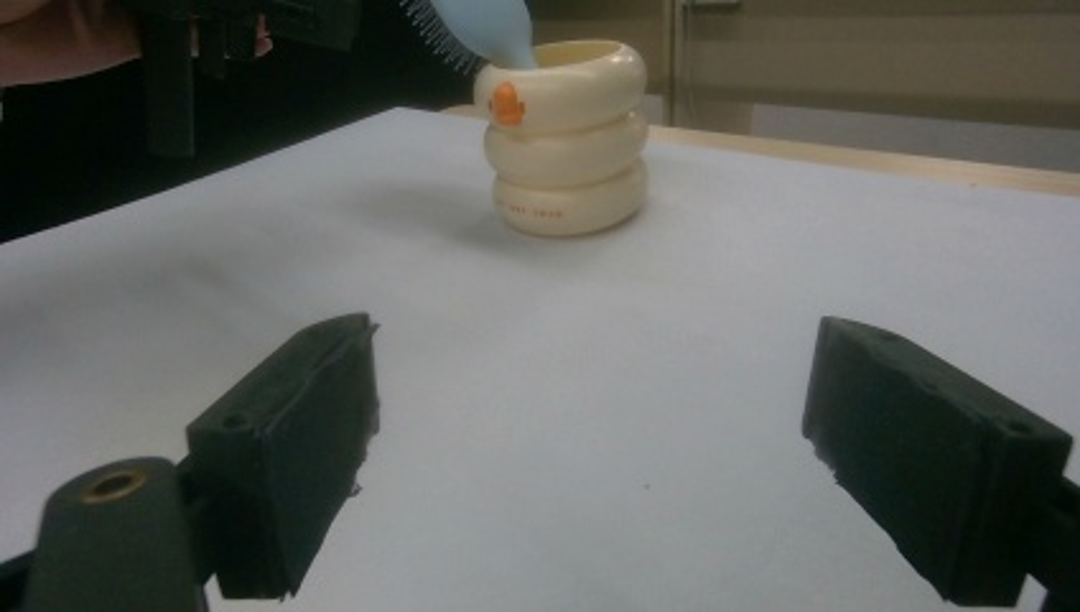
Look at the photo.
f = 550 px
Prompt: Give me the width of the cup at (569, 128), please. A rough figure will do. Write numbers in words.
Response: Ten centimetres.

Prompt: Checking: how far is the cup at (569, 128) from my camera right now? A rough figure will do. Write numbers in words.
Response: Thirty centimetres.

